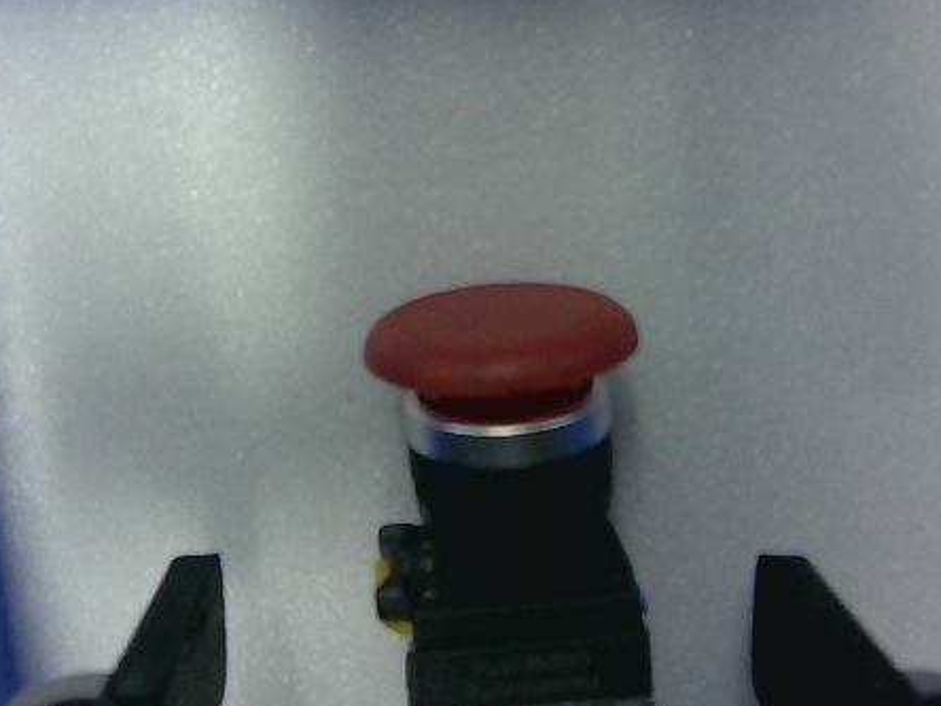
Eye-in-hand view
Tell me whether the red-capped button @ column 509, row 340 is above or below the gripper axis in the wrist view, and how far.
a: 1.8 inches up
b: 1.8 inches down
a

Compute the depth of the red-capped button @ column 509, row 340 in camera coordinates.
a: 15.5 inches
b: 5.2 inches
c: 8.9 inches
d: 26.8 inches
b

